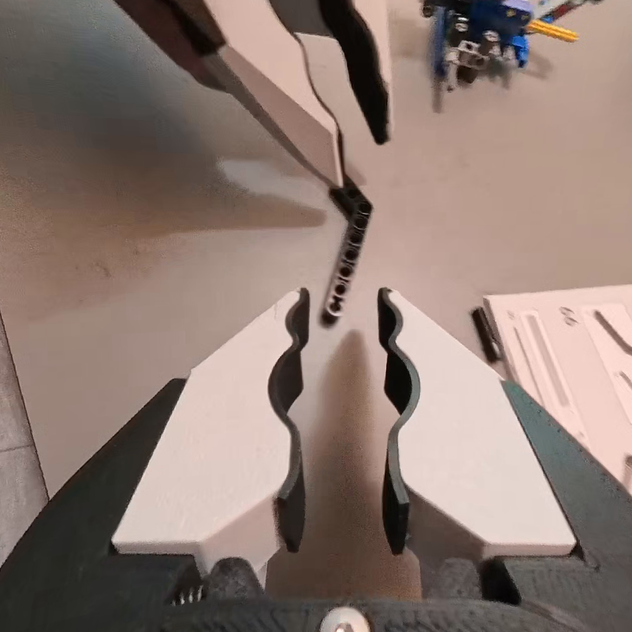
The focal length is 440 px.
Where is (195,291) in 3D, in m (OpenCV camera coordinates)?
(-0.044, -0.008, 0.166)

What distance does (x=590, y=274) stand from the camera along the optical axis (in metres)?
0.201

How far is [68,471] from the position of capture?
137 millimetres

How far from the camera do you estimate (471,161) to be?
8.46 inches

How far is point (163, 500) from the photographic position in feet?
0.227

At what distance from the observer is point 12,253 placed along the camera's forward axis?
161mm

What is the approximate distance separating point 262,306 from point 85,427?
0.071m

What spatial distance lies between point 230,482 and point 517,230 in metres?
0.184

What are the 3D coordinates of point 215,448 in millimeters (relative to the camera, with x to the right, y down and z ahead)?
(-17, 24, 78)

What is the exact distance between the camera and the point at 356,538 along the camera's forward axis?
142 millimetres

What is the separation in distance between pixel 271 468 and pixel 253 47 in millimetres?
118

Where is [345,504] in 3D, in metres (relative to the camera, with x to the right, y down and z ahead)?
(0.011, 0.065, 0.146)

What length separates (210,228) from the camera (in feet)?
0.582

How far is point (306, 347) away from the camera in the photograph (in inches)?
6.49

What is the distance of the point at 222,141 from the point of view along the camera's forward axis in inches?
7.64
